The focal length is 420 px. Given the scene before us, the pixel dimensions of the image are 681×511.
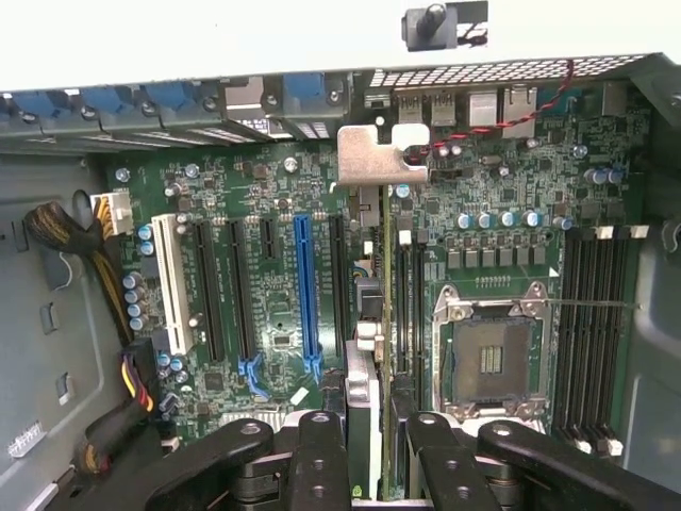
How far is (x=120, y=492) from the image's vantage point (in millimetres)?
78

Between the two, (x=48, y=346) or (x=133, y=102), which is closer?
(x=133, y=102)

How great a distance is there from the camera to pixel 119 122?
0.456ft

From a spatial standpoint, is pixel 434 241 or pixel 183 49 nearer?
pixel 183 49

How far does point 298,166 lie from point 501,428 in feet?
0.61

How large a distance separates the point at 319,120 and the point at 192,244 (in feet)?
0.47

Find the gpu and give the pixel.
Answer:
[372, 154]

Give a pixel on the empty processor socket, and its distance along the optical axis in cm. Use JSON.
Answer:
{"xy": [495, 357], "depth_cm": 27.1}

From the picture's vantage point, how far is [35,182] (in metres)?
0.20

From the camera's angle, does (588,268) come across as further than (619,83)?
Yes

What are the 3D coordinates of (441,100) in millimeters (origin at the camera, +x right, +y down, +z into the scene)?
(55, -86, 225)

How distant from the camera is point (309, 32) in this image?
95mm

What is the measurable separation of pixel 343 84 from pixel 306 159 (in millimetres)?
113

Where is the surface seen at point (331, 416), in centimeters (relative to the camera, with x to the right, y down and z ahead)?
(-0.2, 4.2, 11.3)

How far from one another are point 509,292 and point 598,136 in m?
0.10

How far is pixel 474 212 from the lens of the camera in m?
0.25

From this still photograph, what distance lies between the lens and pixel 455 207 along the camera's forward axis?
0.828 ft

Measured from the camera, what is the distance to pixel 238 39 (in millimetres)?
95

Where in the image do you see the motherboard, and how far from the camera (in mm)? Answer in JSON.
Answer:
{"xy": [267, 309], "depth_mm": 266}

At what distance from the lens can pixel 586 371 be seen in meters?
0.27
